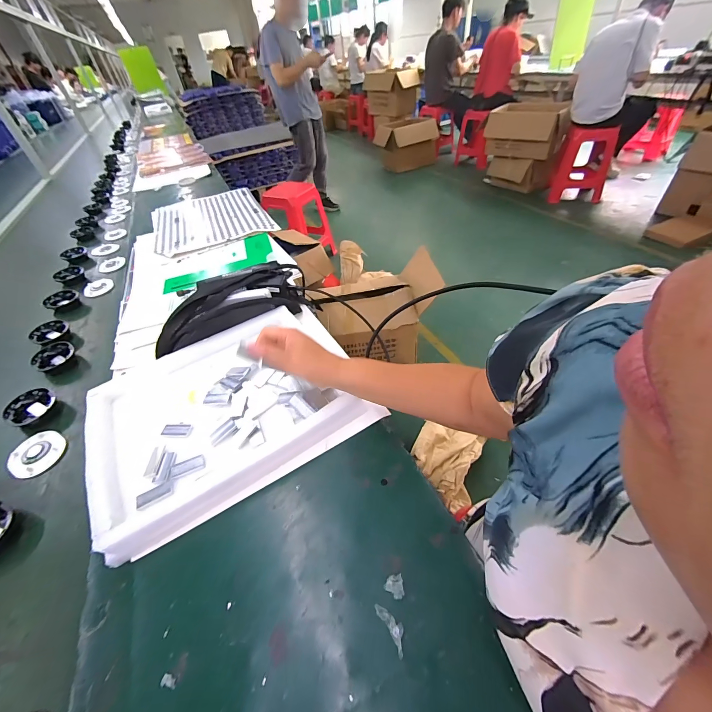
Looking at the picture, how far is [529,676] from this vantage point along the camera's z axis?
0.626 feet

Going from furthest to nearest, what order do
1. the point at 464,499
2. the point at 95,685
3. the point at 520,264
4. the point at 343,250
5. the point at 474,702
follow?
1. the point at 520,264
2. the point at 343,250
3. the point at 464,499
4. the point at 95,685
5. the point at 474,702

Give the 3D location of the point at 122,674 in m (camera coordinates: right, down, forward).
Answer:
(-0.225, 0.307, 0.304)

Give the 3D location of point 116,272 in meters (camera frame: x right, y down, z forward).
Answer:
(-0.694, -0.241, 0.914)

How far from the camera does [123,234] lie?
109.2 cm

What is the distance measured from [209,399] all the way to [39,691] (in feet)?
1.088

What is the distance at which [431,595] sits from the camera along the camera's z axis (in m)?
0.316

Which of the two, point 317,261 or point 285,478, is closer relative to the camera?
point 285,478

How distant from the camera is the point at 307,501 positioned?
399 millimetres

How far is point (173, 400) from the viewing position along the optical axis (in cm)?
51.2

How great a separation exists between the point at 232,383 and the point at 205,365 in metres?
0.085

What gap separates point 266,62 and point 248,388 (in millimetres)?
2389

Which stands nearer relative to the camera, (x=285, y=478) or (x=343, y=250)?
(x=285, y=478)

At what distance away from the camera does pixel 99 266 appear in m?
0.929

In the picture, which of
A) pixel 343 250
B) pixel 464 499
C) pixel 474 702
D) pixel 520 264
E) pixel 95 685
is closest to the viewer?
pixel 474 702

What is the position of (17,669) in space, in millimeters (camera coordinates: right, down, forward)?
(-347, 322, 324)

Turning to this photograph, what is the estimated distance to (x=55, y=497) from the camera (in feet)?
1.506

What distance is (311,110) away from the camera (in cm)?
219.2

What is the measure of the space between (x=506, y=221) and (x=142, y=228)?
229.6 centimetres

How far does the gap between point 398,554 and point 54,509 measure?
48.8cm

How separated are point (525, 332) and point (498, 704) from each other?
0.311m

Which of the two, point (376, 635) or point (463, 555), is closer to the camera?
point (376, 635)

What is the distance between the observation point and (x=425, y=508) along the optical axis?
0.376 m
